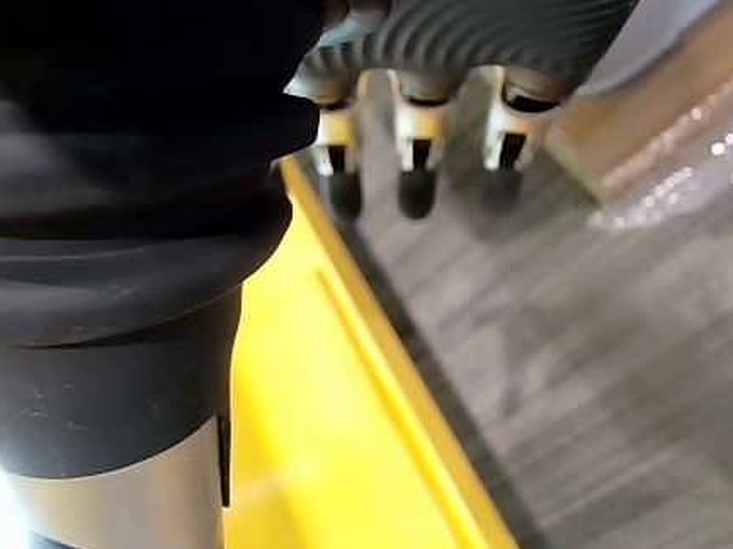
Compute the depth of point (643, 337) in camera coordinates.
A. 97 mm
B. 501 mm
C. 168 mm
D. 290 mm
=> B
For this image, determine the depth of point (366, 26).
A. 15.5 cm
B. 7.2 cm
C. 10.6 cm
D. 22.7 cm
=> B
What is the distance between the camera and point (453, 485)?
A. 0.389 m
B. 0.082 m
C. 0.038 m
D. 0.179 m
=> A
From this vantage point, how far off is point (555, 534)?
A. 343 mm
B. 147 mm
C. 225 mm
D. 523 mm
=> D
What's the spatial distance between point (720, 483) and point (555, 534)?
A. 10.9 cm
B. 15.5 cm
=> B
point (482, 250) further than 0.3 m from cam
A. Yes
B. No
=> A
